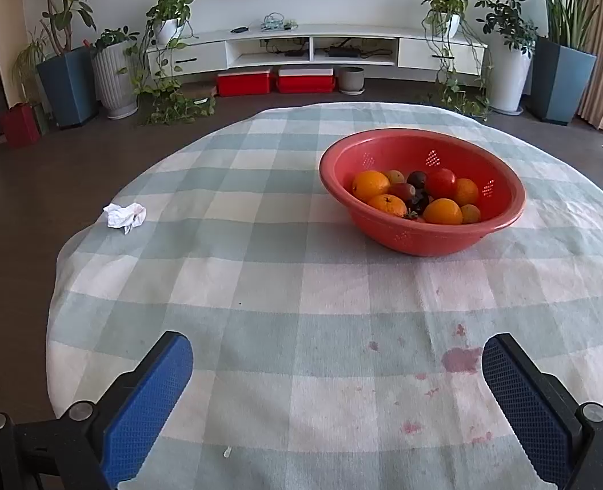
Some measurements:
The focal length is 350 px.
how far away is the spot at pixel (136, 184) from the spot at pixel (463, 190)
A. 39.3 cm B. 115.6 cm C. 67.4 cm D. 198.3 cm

A. 39.3 cm

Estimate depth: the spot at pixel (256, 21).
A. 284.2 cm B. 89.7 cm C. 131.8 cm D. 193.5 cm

D. 193.5 cm

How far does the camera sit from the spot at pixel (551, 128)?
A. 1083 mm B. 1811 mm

B. 1811 mm

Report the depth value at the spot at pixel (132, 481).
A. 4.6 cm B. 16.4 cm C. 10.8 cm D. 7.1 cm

B. 16.4 cm

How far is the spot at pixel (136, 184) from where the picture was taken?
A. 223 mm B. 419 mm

B. 419 mm

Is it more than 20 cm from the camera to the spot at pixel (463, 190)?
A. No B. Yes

B. Yes

